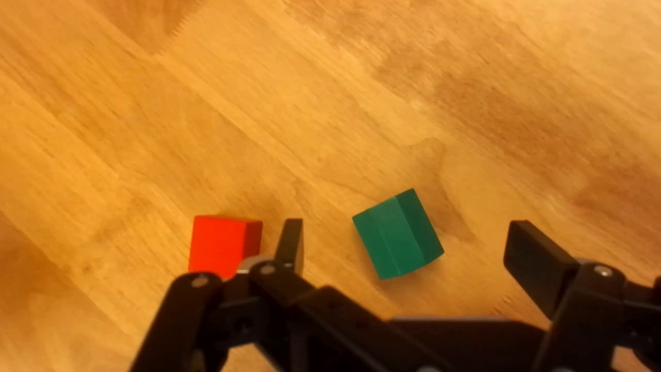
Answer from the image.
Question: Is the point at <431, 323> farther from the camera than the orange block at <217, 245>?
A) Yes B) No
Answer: B

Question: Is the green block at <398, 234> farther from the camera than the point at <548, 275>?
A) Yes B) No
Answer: A

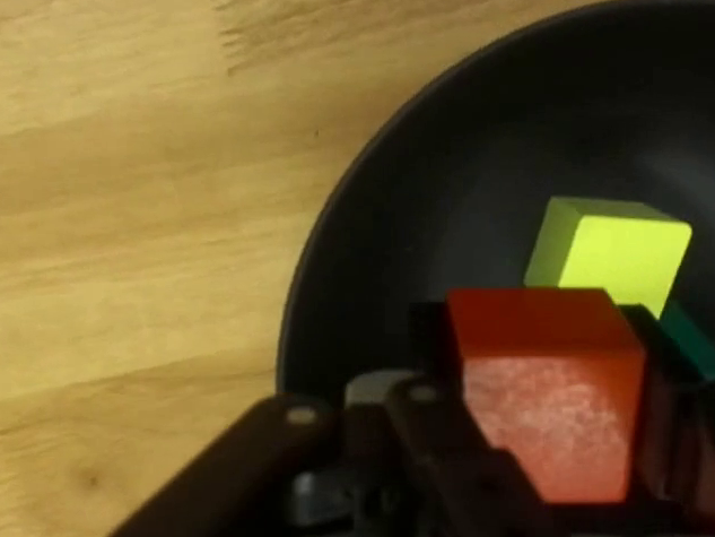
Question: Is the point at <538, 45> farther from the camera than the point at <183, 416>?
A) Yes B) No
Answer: B

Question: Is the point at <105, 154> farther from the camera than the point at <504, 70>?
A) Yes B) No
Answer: A

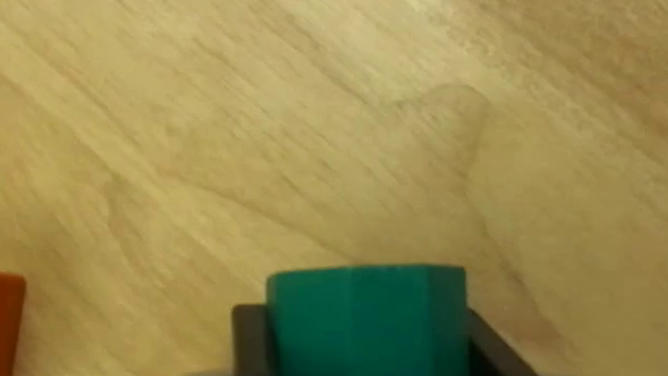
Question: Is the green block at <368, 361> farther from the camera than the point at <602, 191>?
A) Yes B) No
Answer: B

